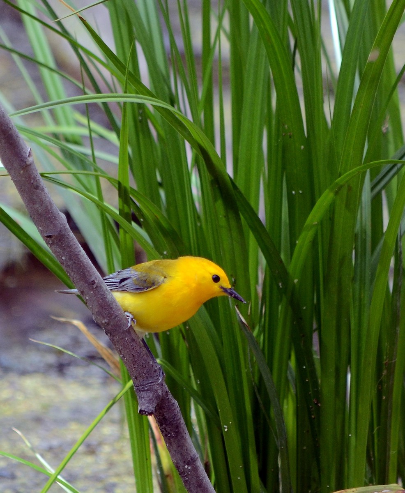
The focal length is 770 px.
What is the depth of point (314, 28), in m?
0.517
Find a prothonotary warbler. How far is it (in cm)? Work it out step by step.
Position in the image: (167, 291)
Endpoints: (62, 292), (227, 282)
Size in pixels = sqrt((227 - 62)^2 + (292 - 282)^2) = 165 px
Physical size: about 11.3 cm
Depth = focal length * physical size / size in pixels = 770 * 11.3 / 165 = 52.7 cm
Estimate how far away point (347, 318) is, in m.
0.526
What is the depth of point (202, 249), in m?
0.573
